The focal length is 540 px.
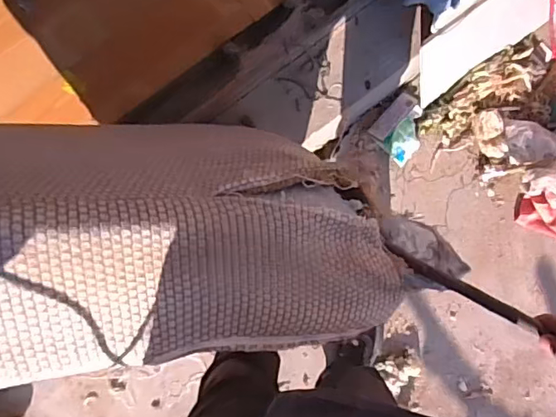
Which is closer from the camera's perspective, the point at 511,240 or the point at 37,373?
the point at 37,373

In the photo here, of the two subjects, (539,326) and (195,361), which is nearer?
(539,326)

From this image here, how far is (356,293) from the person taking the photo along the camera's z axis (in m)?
0.629

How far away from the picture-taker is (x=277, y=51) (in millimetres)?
1050

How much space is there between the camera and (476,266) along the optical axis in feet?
4.219

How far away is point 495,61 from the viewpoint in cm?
120.6

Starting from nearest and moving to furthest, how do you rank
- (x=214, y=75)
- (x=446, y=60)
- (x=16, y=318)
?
(x=16, y=318)
(x=214, y=75)
(x=446, y=60)

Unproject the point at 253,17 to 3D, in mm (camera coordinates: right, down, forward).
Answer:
(-40, -378, 1093)

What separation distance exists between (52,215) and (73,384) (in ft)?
3.119

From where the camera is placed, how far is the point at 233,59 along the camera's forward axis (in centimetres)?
106.2

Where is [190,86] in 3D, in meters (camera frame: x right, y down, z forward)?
(-0.160, -0.233, 1.074)

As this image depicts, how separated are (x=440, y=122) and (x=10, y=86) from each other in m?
0.897

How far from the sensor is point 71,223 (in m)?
0.507

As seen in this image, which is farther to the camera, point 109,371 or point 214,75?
point 109,371

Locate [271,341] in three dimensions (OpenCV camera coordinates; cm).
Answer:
(-0.4, 15.1, 61.5)

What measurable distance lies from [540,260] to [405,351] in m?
0.411

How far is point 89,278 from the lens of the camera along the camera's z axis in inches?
20.48

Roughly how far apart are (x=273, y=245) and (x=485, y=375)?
98.1 centimetres

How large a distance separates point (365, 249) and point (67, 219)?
32.0cm

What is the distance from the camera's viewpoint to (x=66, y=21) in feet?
3.683

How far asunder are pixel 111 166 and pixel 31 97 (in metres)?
0.613

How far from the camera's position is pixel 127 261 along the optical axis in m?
0.528

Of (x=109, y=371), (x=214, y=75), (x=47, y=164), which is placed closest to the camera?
(x=47, y=164)
